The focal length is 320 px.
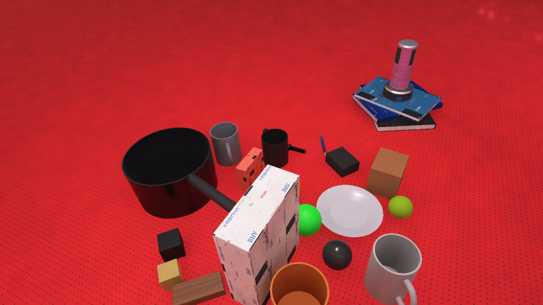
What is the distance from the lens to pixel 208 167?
0.717 m

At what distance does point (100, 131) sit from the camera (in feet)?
3.300

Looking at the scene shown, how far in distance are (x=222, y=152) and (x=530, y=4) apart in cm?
183.7

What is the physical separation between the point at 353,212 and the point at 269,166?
0.273 metres

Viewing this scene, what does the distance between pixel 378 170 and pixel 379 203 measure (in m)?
0.072

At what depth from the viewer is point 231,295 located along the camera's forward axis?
0.574 meters

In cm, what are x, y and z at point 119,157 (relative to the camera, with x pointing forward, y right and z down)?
(90.3, -43.3, 1.5)

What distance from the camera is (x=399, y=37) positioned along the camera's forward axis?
1416mm

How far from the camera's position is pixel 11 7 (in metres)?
2.135

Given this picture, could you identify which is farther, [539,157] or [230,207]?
[539,157]

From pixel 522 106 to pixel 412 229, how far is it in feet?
2.107

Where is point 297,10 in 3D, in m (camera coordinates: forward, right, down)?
(1.762, 0.143, -0.791)

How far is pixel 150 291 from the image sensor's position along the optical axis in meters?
0.603

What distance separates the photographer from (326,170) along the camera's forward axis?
0.818 m

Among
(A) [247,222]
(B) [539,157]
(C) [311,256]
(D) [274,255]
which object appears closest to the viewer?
(A) [247,222]

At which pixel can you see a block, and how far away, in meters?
(199, 289), 0.579 meters

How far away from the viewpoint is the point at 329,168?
0.823 meters

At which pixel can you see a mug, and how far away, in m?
(277, 151), 0.794 m

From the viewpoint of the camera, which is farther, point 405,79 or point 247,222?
point 405,79

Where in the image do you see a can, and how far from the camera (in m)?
(397, 93), 0.933 m
